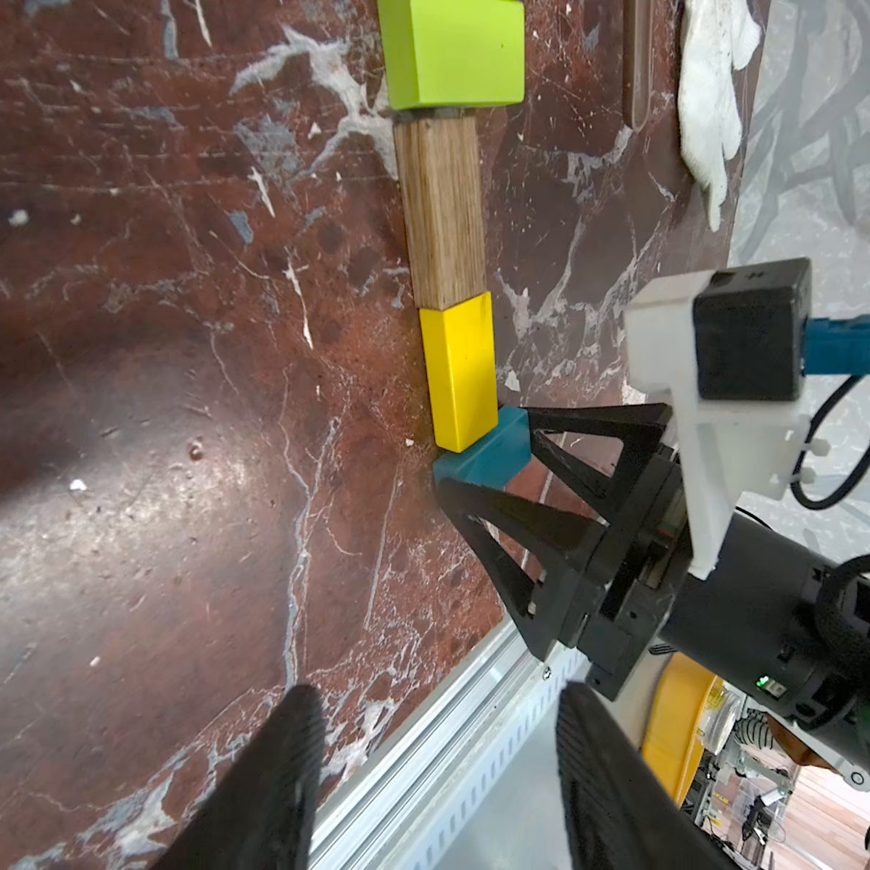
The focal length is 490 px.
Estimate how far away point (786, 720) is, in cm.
17.5
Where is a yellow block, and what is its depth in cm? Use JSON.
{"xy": [460, 364], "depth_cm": 20.3}
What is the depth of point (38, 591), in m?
0.12
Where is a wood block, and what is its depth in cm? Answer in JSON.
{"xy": [436, 143], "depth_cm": 16.7}
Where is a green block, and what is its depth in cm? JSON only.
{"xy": [455, 43], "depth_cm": 16.2}
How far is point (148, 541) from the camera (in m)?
0.14
